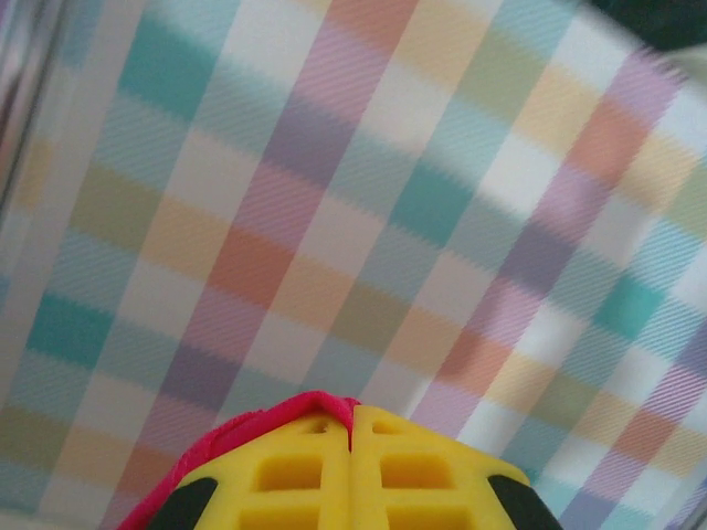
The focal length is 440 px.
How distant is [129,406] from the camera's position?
59.6 centimetres

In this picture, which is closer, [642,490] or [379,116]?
[379,116]

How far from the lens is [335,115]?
1.691ft

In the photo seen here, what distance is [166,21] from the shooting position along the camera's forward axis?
46.6cm

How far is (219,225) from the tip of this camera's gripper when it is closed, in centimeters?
48.1

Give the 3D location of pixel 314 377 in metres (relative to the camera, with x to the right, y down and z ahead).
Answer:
(-0.047, 0.157, 0.615)

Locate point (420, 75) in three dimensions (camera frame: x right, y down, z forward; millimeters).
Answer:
(87, -227, 513)

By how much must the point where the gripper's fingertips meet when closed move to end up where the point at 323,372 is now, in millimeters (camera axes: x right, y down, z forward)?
(-35, 115, 522)

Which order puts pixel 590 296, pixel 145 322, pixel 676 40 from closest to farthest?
pixel 145 322
pixel 590 296
pixel 676 40

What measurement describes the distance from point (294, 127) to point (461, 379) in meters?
0.426

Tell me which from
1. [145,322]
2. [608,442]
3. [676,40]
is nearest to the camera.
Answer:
[145,322]

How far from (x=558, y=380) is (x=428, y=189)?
0.370 metres

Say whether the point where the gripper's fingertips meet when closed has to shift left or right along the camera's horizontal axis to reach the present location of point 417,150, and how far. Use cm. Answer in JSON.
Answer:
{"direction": "right", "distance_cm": 8.6}

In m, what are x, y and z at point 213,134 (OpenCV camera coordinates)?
(-0.156, -0.155, 0.506)

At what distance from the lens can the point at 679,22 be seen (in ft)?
7.624

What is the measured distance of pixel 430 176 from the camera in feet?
1.804

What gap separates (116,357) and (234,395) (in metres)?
0.165

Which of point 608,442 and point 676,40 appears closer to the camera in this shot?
point 608,442

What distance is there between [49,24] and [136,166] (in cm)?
15.7

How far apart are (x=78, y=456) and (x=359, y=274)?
1.559ft

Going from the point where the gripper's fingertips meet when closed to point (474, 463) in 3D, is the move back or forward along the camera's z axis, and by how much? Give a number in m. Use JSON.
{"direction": "back", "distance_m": 0.026}

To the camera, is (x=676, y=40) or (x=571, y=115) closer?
(x=571, y=115)

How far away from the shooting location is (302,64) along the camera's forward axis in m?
0.495

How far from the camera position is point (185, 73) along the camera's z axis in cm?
48.3

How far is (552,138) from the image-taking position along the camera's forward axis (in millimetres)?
552

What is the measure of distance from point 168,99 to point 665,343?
783 millimetres

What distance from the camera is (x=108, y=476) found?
2.044ft
